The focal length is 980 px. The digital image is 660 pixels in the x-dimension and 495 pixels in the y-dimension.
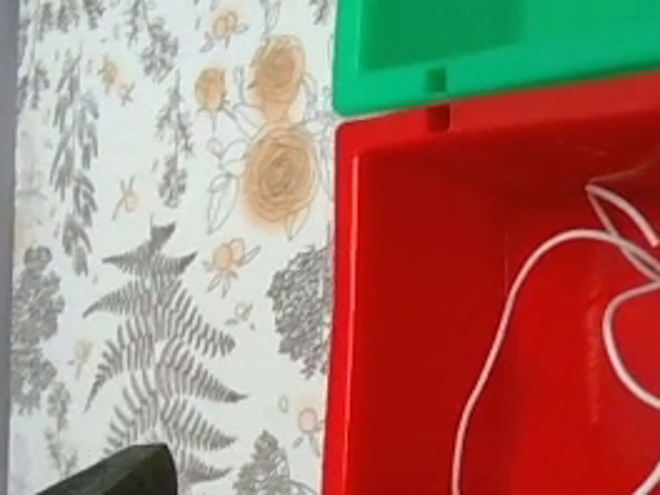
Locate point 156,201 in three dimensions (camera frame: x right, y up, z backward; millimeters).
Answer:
(-74, 19, -447)

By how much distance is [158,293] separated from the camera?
0.44 metres

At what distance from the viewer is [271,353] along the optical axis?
1.283 ft

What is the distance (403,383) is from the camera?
0.27 metres

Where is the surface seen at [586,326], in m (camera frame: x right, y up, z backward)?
(0.080, -0.024, -0.298)

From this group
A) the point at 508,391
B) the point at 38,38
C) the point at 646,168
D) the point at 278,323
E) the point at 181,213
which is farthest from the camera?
the point at 38,38

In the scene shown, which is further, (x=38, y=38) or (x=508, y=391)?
(x=38, y=38)

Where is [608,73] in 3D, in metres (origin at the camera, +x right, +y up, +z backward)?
(0.064, 0.040, -0.225)

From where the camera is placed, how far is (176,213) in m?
0.44

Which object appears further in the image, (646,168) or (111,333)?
(111,333)

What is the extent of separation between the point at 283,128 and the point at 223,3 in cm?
6.8

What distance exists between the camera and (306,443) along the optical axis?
14.70 inches

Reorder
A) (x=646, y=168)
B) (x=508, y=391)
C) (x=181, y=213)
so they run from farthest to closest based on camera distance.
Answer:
(x=181, y=213), (x=508, y=391), (x=646, y=168)

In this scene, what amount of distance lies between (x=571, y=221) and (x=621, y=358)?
46mm

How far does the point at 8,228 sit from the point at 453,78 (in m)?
0.33

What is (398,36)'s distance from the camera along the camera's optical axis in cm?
28.1

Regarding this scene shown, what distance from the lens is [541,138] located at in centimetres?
24.2

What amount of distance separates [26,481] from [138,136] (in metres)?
0.17

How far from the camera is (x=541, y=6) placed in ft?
1.07

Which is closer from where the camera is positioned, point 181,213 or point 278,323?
point 278,323

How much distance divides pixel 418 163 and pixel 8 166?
315mm

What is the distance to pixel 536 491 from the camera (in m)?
0.30

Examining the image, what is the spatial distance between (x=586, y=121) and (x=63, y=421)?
32.5cm
